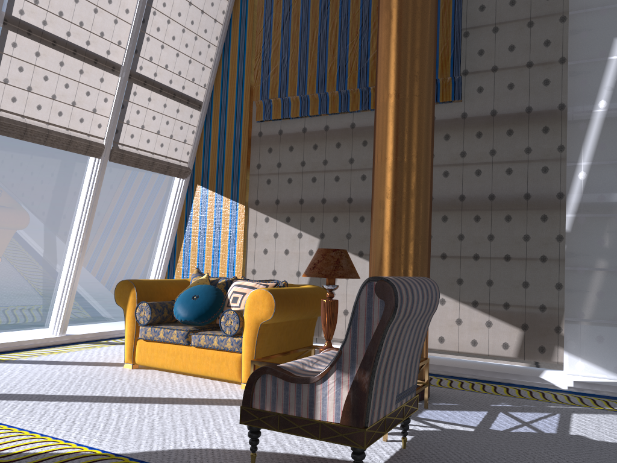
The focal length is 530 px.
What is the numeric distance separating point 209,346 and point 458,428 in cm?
213

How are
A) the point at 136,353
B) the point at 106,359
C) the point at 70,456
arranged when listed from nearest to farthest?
the point at 70,456 < the point at 136,353 < the point at 106,359

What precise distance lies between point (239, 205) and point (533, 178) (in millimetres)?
3618

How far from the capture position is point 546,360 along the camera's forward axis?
5300 mm

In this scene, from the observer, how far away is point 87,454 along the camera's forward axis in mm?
2753

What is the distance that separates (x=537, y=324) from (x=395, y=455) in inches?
119

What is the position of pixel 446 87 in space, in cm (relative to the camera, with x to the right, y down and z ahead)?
(138, -165, 587)

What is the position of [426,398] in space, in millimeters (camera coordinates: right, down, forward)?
(782, 1183, 3928)

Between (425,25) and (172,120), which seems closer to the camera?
(425,25)

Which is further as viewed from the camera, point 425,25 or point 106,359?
point 106,359

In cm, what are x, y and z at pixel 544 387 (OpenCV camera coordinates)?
(206, 137, 489)

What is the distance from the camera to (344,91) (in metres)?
6.40

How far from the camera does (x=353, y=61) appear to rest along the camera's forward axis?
6303 millimetres

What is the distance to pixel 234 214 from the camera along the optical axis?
7076mm

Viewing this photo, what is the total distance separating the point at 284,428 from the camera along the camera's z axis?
2.52 meters

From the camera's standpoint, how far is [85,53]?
5628 mm

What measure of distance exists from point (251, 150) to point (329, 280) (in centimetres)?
351

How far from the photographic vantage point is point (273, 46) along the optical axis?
22.4 feet

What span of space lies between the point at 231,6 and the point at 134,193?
988 inches

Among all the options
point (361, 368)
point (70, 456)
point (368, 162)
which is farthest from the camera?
point (368, 162)

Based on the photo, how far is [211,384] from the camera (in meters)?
4.42

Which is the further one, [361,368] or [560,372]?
[560,372]

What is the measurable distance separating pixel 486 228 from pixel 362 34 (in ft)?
8.82
